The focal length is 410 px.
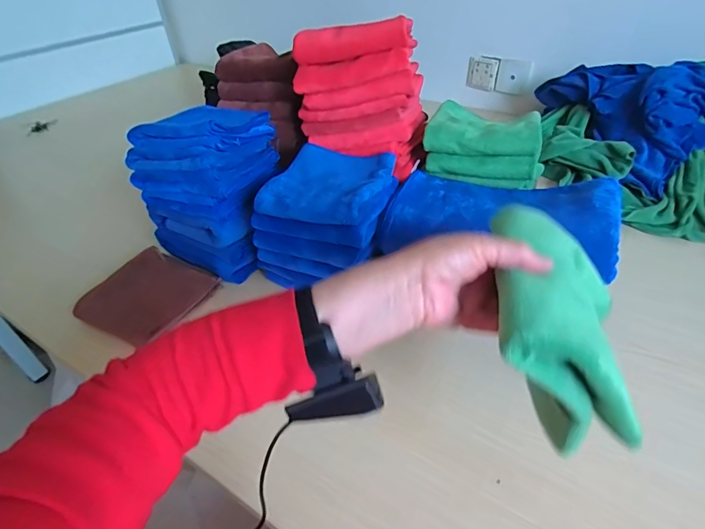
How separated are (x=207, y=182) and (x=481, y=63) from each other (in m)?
0.988

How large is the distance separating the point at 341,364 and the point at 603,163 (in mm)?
810

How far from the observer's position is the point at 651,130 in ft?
2.764

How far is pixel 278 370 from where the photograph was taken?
28.3 centimetres

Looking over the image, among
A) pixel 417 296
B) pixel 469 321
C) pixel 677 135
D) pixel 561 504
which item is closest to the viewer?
pixel 417 296

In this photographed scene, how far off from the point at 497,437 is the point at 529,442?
31mm

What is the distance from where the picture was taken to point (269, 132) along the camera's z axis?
677 mm

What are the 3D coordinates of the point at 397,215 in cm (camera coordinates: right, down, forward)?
(6.2, -6.8, 57.4)

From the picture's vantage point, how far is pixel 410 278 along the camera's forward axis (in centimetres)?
29.0

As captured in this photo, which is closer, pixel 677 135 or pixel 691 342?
pixel 691 342

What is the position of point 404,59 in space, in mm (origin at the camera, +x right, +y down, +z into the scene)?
(69, -275, 554)

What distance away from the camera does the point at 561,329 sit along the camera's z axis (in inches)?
10.14

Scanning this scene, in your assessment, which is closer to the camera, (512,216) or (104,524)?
(104,524)

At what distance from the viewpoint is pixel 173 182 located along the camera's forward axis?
0.624 m

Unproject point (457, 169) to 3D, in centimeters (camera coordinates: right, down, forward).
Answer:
(15.9, -14.4, 62.7)

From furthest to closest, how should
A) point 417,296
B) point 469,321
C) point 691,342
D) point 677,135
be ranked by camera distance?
point 677,135 → point 691,342 → point 469,321 → point 417,296

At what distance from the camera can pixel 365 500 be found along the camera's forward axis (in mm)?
420

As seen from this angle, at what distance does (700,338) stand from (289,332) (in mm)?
562

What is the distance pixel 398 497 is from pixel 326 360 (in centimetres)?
22.8

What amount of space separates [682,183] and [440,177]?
550 millimetres

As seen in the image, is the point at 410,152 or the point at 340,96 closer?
the point at 340,96

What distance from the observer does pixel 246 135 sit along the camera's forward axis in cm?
62.0

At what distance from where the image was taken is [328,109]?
24.58 inches
